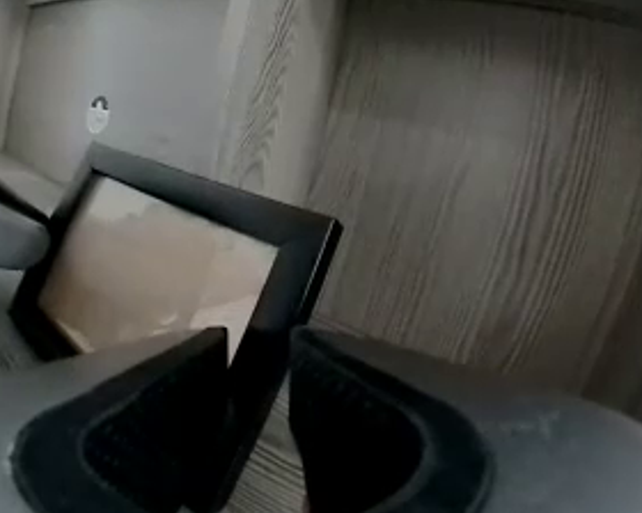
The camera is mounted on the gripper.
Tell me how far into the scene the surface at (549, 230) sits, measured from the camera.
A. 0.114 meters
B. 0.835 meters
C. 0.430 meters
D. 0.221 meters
D
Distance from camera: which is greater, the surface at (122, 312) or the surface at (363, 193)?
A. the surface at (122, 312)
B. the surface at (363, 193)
B
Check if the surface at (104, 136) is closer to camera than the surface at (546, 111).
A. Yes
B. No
B
